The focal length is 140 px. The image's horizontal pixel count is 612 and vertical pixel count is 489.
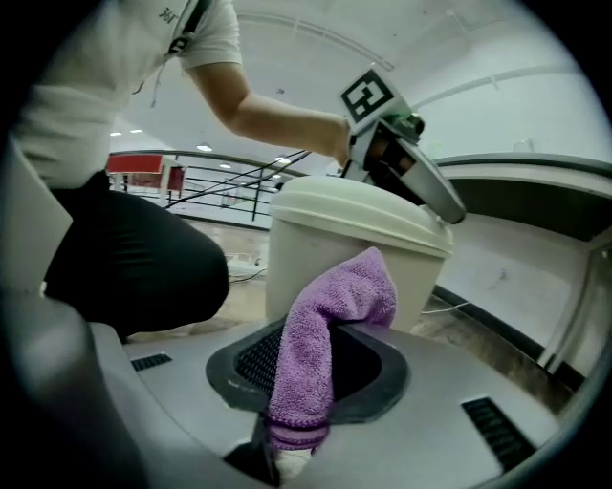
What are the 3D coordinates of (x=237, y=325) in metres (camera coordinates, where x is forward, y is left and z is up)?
(0.396, 0.224, -0.253)

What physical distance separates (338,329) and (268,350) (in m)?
0.043

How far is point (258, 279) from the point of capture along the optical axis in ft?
2.386

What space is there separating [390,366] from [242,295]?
0.621 meters

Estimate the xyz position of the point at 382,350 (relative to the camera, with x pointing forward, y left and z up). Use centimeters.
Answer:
(5.3, -3.4, -4.8)

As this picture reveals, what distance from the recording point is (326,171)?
4506 mm

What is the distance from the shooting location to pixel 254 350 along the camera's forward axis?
6.0 centimetres

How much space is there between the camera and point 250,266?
0.769 metres

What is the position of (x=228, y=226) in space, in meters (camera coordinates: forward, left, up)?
(1.824, 1.104, 0.257)

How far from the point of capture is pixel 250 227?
6.574ft

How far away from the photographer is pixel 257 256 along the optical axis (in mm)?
1029

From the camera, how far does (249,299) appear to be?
545 millimetres

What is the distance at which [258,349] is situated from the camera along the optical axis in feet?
0.207

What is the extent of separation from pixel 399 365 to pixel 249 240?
5.003ft

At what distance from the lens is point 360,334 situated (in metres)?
0.068
